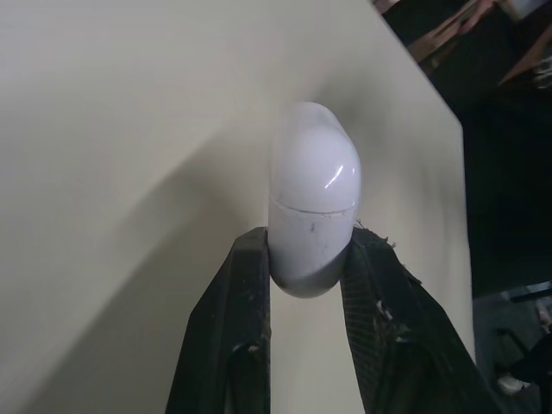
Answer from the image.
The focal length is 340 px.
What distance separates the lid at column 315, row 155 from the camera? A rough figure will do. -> The lid at column 315, row 155 has a depth from the camera of 0.07 m.
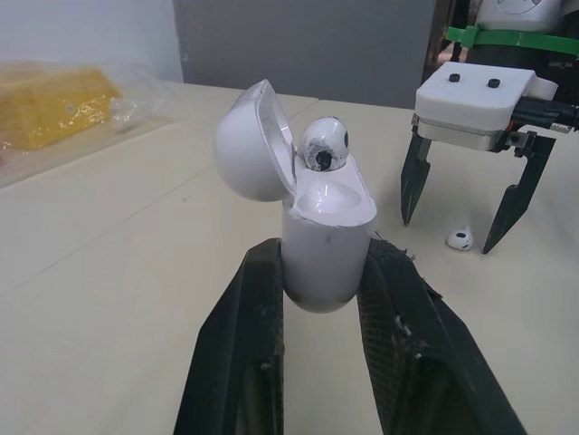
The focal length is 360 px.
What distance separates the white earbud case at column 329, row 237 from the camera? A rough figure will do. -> The white earbud case at column 329, row 237 has a depth from the camera of 0.07 m.
